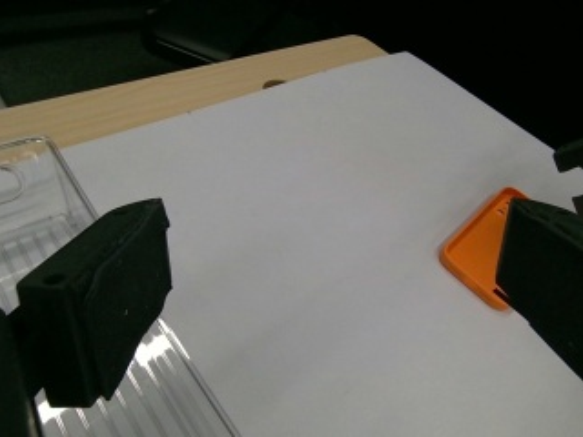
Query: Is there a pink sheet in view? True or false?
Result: False.
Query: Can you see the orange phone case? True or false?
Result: True.
